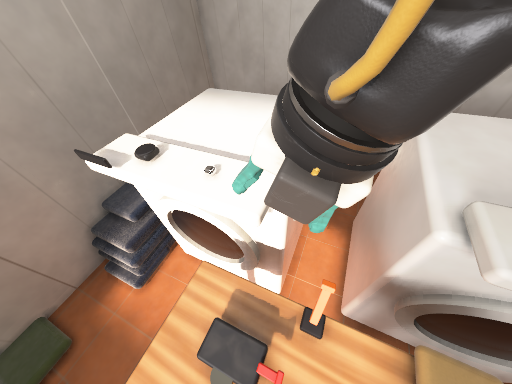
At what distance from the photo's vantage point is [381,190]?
0.928 metres

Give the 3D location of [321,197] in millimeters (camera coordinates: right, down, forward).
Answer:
(31, 3, 92)

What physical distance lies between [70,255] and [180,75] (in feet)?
4.743

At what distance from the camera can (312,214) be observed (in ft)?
0.349

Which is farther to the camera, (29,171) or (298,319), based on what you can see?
(29,171)

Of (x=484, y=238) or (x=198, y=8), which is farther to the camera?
(x=198, y=8)

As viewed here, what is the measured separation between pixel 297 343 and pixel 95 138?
1.380 meters

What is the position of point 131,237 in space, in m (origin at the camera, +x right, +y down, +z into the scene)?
(-0.732, 0.267, 1.134)

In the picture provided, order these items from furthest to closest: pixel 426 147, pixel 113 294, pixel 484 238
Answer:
pixel 113 294 > pixel 426 147 > pixel 484 238

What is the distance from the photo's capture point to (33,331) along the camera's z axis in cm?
103.6

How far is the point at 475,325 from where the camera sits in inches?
22.65

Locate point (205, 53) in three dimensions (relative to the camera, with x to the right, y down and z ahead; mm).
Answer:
(-447, -1225, 1707)

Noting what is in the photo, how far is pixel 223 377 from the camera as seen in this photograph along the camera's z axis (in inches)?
14.32

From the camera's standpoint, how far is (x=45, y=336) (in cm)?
101.7

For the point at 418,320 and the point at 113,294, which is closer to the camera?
the point at 418,320

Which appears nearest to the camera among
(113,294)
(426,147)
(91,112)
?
(426,147)

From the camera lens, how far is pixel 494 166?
545 millimetres

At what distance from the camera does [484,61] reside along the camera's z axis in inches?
1.72

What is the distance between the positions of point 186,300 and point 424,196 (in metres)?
0.692

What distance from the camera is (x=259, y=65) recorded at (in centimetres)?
161.9

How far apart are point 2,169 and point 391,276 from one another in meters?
1.564

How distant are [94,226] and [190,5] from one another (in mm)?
1709

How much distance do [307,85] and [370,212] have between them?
111.1cm
